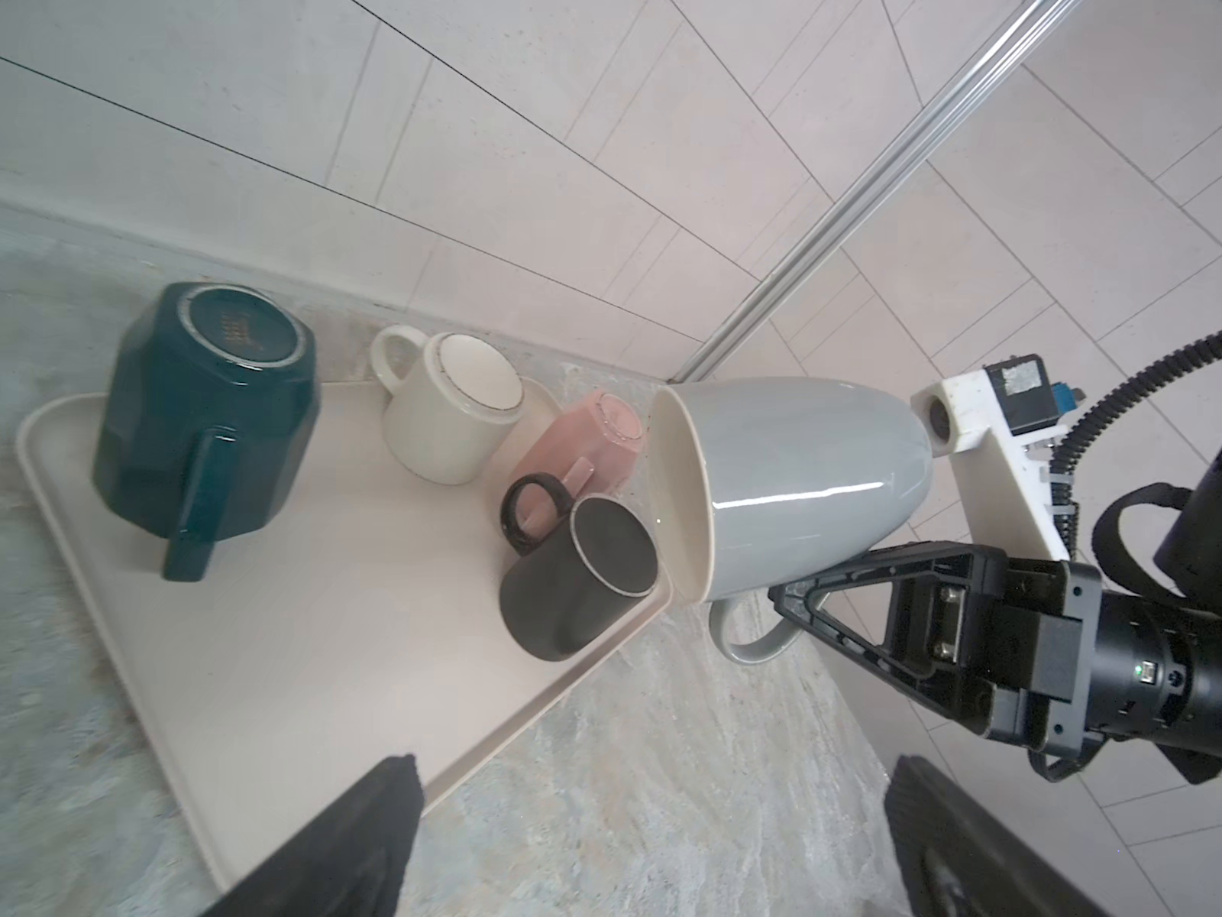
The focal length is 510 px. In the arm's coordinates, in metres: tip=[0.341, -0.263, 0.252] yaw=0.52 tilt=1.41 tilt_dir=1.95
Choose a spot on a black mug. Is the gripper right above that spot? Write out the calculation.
Black mug: at (580, 582)
Going straight down, the gripper lands: below the image
Gap right in the image ≈ 0.063 m
Gap up in the image ≈ 0.176 m
Image right, in the arm's axes = (cos(yaw), sin(yaw)) = (cos(0.52), sin(0.52)) = (0.868, 0.497)
Image up, in the arm's axes = (-sin(yaw), cos(yaw)) = (-0.497, 0.868)
Move = gap right × image right + gap up × image up = 0.063 × (0.868, 0.497) + 0.176 × (-0.497, 0.868) = (-0.033, 0.184) m
Target = tip + move = (0.341, -0.263) + (-0.033, 0.184) = (0.308, -0.079) m
Length of the move = √((-0.033)² + 0.184²) = 0.187 m
Lined up (within 0.02 m)? 0.187 ≥ 0.02, so no
